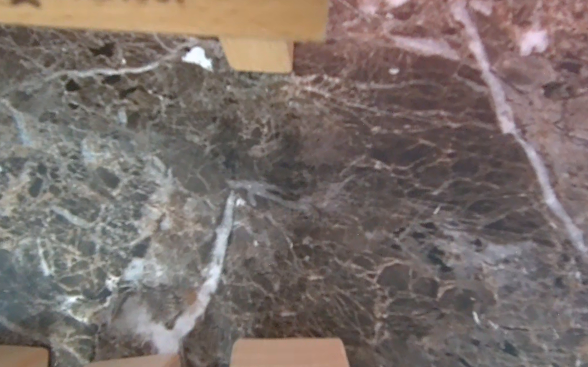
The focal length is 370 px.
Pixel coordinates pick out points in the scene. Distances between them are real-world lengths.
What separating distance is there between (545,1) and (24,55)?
0.525ft

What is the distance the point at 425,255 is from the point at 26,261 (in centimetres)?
12.2

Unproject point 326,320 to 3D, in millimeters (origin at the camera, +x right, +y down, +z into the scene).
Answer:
(10, 39, 111)

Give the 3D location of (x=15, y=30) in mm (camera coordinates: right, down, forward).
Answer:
(-87, -44, 118)

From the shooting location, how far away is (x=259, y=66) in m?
0.111

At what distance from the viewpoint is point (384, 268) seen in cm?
11.2

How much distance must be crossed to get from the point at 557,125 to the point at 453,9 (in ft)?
0.148

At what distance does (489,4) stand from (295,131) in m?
0.069

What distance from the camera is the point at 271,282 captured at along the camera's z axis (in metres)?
0.112

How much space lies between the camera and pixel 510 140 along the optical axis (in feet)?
0.374

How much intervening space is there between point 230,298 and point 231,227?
2.0cm

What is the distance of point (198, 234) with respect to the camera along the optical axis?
4.45 inches

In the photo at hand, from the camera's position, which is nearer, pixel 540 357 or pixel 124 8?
pixel 124 8

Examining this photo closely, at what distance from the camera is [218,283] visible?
11.2cm

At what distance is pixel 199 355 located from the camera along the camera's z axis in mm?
110

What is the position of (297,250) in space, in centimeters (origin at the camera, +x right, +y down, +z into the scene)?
(0.1, 1.9, 11.2)

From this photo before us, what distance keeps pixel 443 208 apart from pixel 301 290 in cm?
4.8

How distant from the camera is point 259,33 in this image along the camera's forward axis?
6.8cm

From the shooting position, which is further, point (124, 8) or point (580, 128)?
point (580, 128)

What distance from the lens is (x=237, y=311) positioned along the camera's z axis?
0.365ft

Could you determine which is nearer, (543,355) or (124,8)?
(124,8)
